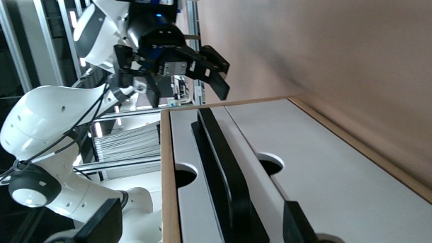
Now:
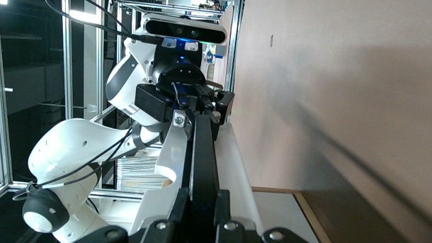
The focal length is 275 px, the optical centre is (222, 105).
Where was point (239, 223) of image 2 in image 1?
on the gripper
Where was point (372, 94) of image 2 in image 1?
out of view
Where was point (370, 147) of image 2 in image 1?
[361, 13]
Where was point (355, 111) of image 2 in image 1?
out of view
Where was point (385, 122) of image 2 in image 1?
out of view
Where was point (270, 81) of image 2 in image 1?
[241, 6]
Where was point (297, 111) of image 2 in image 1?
[276, 21]
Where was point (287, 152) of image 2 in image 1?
[272, 66]
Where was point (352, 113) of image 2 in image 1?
out of view
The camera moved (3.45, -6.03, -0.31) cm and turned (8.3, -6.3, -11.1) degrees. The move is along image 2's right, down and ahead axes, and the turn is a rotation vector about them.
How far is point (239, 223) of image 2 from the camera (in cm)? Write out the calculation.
In image 1: it moves with the camera, so can't triangulate
Depth by eye ≈ 12.1 cm
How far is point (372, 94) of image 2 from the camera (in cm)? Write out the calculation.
In image 1: out of view, so can't triangulate
Depth by eye ≈ 26.0 cm
